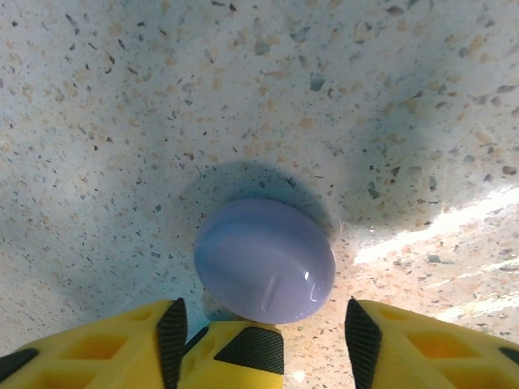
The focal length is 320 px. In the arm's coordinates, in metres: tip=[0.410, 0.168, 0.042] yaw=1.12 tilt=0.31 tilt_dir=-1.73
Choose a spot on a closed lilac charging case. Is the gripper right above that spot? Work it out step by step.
Closed lilac charging case: pixel (264, 260)
Spot straight below the gripper: (274, 291)
Offset right in the picture: about -0.003 m
Offset up in the picture: about 0.012 m
Picture right, in the arm's axes = (cos(yaw), sin(yaw)) = (cos(1.12), sin(1.12)) = (0.436, 0.900)
Picture up, in the arm's axes = (-sin(yaw), cos(yaw)) = (-0.900, 0.436)
Move = offset right * picture right + offset up * picture up = -0.003 * (0.436, 0.900) + 0.012 * (-0.900, 0.436) = (-0.012, 0.003) m
Target = tip + move = (0.410, 0.168) + (-0.012, 0.003) = (0.398, 0.171) m
Length of the move = sqrt((-0.012)^2 + 0.003^2) = 0.012 m
Lined up (within 0.02 m)? 0.012 < 0.02, so yes
